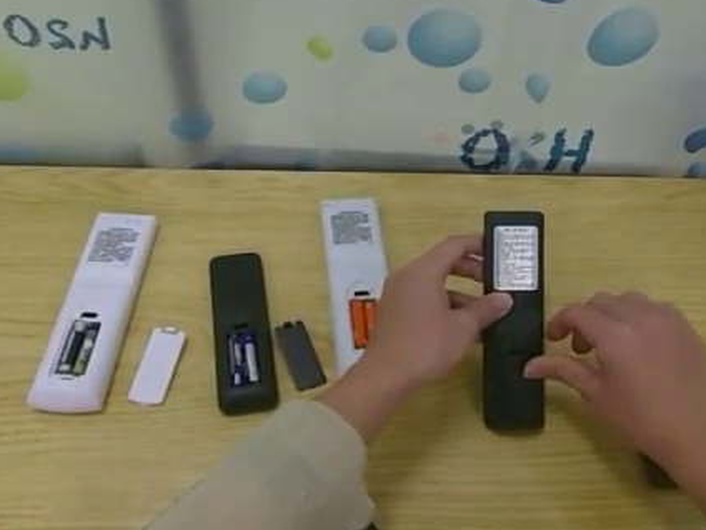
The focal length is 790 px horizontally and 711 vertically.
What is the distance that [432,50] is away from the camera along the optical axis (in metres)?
0.620

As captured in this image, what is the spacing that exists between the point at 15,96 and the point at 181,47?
153mm

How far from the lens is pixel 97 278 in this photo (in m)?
0.610

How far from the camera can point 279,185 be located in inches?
27.44

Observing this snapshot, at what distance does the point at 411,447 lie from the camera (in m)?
0.563

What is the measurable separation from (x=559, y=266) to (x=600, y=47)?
8.09 inches

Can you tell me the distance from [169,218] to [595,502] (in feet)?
1.310

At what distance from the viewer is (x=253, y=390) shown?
57.1 cm

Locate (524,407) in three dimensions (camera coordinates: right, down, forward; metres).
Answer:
(0.120, 0.108, 0.566)

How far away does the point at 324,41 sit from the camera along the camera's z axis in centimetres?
61.7

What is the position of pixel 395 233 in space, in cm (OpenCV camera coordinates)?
(3.6, -2.9, 66.1)

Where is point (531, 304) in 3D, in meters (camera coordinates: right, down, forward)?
(0.125, 0.030, 0.559)

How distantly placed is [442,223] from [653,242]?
0.187 meters

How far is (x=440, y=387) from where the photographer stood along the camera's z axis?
586mm

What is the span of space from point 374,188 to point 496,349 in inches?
8.51

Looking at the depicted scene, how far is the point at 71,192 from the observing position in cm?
68.2

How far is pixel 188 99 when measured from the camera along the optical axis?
64.3 centimetres
